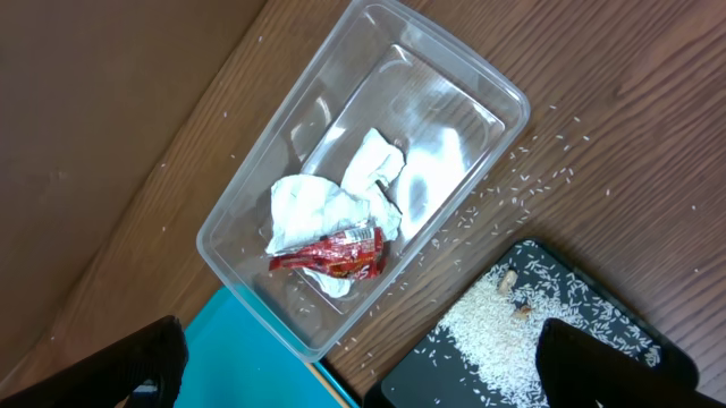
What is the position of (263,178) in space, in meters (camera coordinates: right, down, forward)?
(-0.108, -0.027, 0.414)

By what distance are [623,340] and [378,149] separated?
308mm

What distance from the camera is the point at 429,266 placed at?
1.359 ft

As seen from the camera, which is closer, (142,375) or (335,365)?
(142,375)

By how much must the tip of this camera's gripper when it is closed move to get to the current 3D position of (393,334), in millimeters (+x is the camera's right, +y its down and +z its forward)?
(39, 121, 337)

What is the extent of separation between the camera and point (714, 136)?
0.324 meters

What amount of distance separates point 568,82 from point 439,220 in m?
0.186

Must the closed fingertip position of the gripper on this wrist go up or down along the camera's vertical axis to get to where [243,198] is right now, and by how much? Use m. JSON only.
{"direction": "up", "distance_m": 0.039}

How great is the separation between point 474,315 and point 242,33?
448 millimetres

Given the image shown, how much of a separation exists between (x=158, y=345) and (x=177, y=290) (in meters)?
0.518

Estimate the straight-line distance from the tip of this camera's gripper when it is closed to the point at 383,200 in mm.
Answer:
318

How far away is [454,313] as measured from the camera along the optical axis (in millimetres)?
404

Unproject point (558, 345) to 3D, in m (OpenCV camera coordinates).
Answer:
(0.046, 0.033, 0.085)

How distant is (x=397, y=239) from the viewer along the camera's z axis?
0.421 metres

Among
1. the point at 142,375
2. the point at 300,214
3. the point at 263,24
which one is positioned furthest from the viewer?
the point at 263,24

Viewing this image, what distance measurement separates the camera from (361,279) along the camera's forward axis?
43.7cm

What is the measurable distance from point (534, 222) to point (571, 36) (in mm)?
186

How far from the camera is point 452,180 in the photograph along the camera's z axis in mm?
401

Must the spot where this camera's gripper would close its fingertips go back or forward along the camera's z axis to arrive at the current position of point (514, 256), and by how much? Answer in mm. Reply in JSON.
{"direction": "forward", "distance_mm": 284}

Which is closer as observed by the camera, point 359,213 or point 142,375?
point 142,375

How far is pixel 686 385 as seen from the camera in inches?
12.80

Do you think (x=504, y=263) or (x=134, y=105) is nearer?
(x=504, y=263)

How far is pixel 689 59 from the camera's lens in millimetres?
327

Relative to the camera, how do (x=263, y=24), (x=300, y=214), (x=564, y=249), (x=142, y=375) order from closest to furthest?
(x=142, y=375) → (x=564, y=249) → (x=300, y=214) → (x=263, y=24)

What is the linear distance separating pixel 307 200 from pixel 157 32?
0.794 feet

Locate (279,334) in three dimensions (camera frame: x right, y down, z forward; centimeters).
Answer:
(-9.9, 16.3, 45.2)

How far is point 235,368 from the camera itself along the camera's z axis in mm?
507
